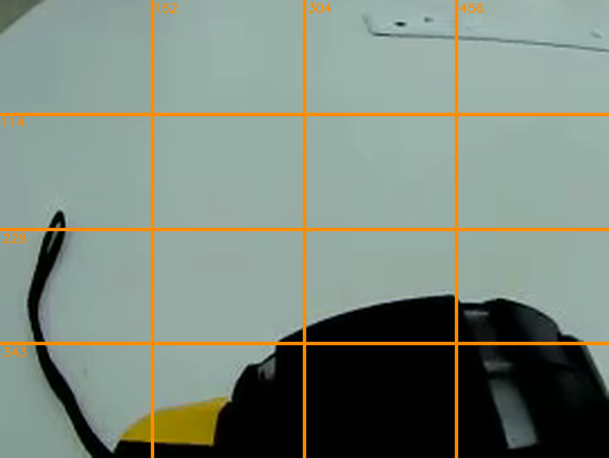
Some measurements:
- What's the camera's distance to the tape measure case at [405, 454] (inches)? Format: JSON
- {"estimate_in": 2.9}
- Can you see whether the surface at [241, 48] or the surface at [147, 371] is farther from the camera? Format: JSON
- {"estimate": "surface at [241, 48]"}
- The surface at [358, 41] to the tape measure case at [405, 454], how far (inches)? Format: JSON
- {"estimate_in": 14.5}
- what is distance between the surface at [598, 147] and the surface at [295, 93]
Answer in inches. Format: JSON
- {"estimate_in": 8.2}
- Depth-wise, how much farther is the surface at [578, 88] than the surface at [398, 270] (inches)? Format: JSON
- {"estimate_in": 5.0}
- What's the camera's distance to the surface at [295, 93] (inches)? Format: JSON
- {"estimate_in": 12.4}
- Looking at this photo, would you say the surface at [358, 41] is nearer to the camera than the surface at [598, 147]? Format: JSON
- {"estimate": false}
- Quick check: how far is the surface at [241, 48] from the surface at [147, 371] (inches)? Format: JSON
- {"estimate_in": 11.4}
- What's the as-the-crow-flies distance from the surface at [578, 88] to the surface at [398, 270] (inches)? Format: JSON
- {"estimate_in": 10.1}
